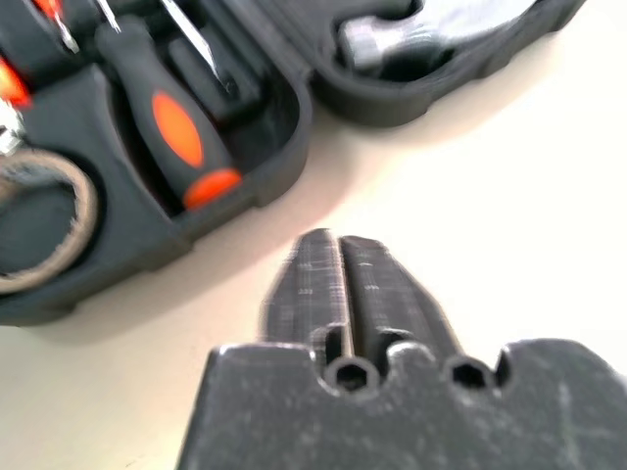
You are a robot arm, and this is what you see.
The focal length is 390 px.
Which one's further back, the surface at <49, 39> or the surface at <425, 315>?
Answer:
The surface at <49, 39>.
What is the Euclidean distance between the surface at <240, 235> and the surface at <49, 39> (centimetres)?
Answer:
Looks like 11.7 cm.
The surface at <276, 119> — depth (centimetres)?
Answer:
15.1 cm from the camera.
